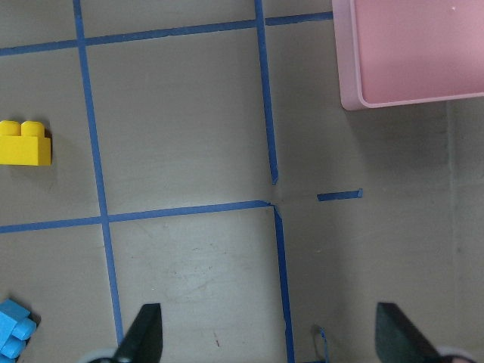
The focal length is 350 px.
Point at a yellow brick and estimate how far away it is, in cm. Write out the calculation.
Position in the image: (24, 143)
Edge pixels: (26, 121), (26, 165)
Span in pixels = 165 - 121 = 44 px
Actual span ≈ 5.8 cm
Distance = focal length × actual span / span in pixels = 350 × 5.8 / 44 = 46.1 cm
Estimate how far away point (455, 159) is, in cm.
47.2
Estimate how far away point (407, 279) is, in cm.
48.6
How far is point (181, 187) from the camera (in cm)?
48.2
